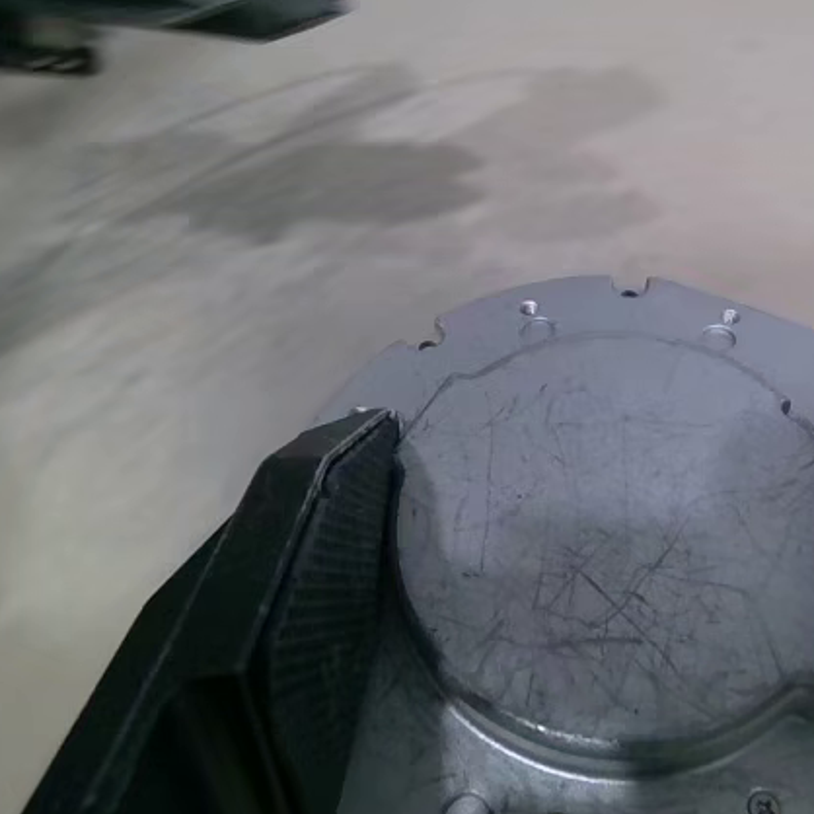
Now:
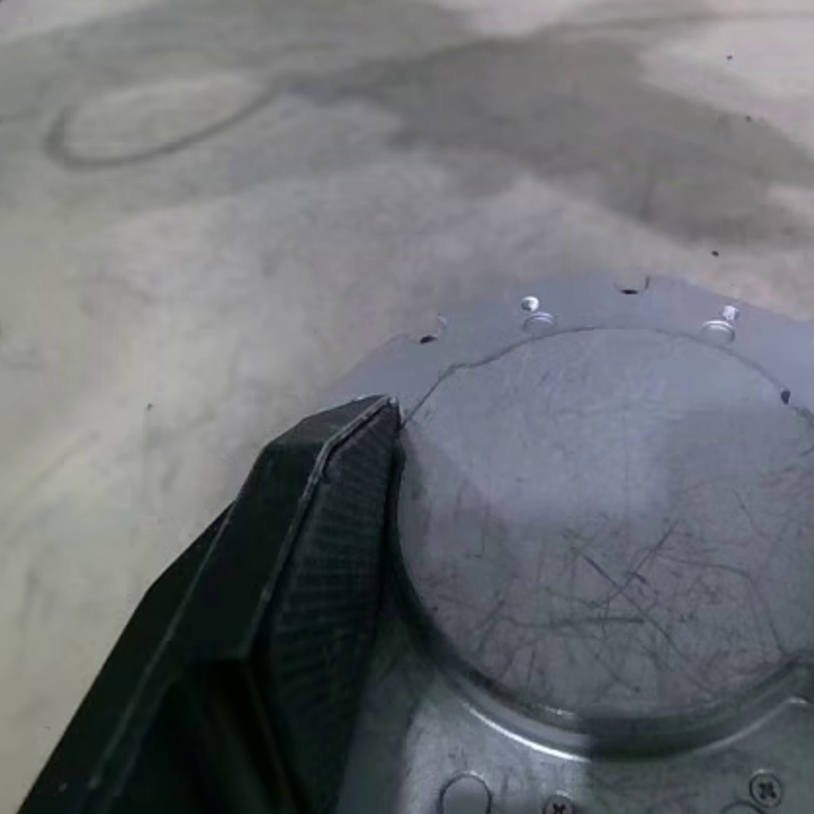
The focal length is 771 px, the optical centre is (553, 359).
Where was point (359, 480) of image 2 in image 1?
on the gripper
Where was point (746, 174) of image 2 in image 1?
hidden
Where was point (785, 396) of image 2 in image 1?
moved
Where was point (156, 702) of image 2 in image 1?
on the gripper
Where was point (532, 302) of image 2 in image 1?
moved
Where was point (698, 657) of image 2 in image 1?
moved
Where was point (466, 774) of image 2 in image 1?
moved
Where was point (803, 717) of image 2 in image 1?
moved
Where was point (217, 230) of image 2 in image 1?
[205, 471]
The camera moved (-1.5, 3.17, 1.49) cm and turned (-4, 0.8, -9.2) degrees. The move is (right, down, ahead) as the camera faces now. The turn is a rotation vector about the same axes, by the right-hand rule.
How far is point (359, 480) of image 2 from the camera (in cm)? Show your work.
Same point in image 1: it moves with the camera, so can't triangulate
Depth ≈ 8.8 cm
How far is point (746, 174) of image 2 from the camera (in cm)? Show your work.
Same point in image 1: hidden, so can't triangulate
Depth ≈ 19.2 cm
